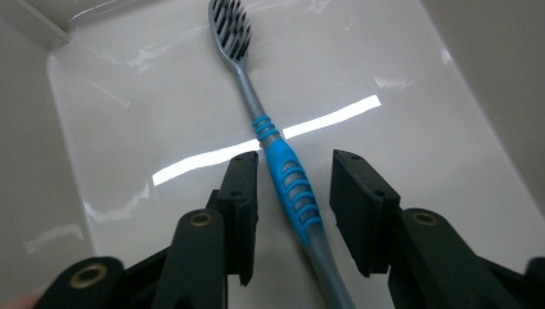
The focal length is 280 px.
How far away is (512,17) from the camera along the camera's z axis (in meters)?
0.097

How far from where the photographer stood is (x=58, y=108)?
0.124 meters

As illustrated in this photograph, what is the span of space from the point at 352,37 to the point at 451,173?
7.4 centimetres

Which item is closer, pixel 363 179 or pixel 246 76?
pixel 363 179

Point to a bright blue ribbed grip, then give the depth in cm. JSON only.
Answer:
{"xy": [292, 187], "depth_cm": 9.3}

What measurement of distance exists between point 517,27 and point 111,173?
0.539ft

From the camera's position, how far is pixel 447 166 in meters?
0.118

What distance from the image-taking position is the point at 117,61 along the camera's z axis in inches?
5.03

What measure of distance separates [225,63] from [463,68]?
105 mm

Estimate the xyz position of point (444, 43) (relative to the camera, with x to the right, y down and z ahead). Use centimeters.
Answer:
(7.8, -5.1, 12.6)

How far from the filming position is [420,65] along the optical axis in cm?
12.6

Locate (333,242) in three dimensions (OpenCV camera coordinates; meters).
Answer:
(0.025, 0.035, 0.112)

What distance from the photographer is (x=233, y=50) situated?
121 millimetres

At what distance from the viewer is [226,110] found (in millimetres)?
123

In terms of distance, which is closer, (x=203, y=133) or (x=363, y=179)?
(x=363, y=179)

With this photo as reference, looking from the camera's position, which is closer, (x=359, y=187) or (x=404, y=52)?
(x=359, y=187)

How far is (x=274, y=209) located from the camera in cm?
11.5

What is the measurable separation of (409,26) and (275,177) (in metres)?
0.099
